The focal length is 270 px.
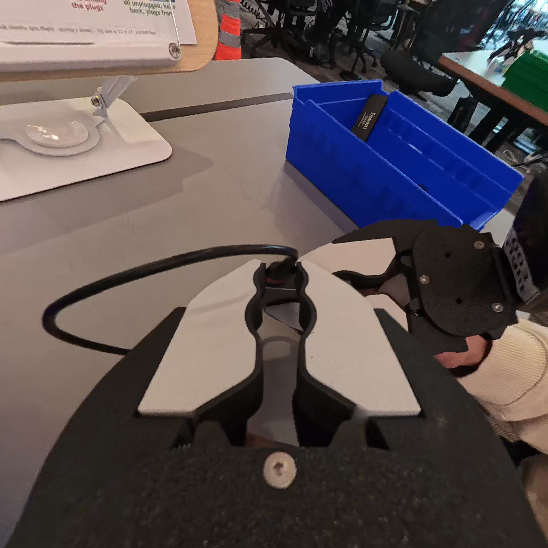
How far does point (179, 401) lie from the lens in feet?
0.212

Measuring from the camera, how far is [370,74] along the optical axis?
316.6 centimetres

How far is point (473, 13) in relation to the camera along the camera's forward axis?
1916 millimetres

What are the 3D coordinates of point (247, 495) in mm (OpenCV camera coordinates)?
(-4, 38, 45)

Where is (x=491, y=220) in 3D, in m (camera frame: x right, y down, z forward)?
(0.402, -0.096, 0.486)

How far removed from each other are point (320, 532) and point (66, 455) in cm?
5.1

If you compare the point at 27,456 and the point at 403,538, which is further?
the point at 27,456

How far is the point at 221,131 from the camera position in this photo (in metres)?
0.458

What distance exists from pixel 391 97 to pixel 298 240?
32.9 centimetres

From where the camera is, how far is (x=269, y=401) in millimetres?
230

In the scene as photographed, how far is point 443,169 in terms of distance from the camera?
1.444 feet

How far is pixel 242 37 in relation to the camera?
9.098 ft

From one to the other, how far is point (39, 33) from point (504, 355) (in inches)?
17.52

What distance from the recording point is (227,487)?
0.046 metres

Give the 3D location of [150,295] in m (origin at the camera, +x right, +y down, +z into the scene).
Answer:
(-0.117, 0.022, 0.264)

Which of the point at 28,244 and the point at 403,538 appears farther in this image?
the point at 28,244

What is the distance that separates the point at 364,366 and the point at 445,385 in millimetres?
20

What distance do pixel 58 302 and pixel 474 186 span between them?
0.527 meters

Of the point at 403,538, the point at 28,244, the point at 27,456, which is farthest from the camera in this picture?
the point at 28,244

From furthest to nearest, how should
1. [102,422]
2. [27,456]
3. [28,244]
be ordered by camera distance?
[28,244]
[27,456]
[102,422]

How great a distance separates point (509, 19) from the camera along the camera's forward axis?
463.9 centimetres

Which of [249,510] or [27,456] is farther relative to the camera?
[27,456]

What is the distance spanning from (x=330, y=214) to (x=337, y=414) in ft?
1.174
